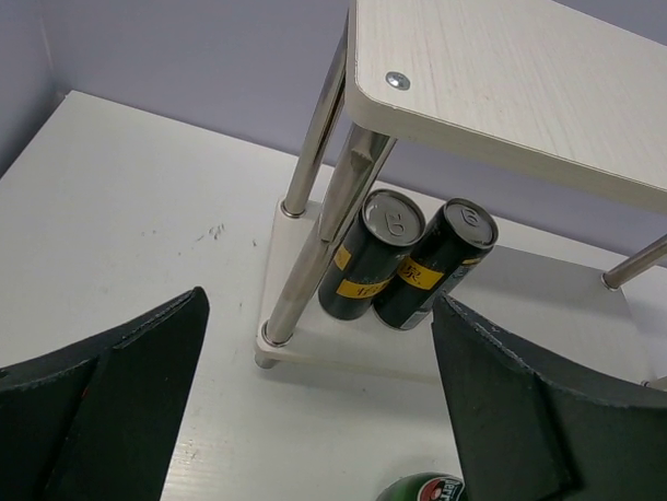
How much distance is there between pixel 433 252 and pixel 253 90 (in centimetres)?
36.3

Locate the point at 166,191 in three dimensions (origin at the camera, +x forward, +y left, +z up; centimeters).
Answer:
(54.3, 21.2, 7.4)

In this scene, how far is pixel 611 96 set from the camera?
0.257 m

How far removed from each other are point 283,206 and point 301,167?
0.072 meters

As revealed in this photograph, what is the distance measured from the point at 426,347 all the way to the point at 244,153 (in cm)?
37.3

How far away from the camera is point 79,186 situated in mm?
509

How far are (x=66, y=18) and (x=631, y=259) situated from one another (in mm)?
784

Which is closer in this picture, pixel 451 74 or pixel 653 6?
pixel 451 74

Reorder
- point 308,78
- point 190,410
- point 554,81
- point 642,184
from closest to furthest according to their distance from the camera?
point 642,184
point 554,81
point 190,410
point 308,78

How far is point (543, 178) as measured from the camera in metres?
0.208

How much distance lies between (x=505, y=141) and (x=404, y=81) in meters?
0.054

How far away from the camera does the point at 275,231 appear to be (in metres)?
0.480

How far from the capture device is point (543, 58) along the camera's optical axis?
0.846 ft

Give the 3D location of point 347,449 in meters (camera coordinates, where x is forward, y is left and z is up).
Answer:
(0.433, -0.014, -0.202)

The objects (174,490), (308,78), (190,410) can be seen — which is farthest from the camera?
(308,78)

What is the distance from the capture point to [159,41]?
0.533 meters

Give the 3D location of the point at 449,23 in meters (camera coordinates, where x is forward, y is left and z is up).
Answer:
(0.245, -0.067, 0.131)

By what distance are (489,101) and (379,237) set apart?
14.2 centimetres

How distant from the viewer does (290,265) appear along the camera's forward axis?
457 mm

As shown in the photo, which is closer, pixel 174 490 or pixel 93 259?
pixel 174 490

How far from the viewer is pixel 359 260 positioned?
0.356m

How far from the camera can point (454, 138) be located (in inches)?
7.54

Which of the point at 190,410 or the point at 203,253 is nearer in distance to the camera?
the point at 190,410
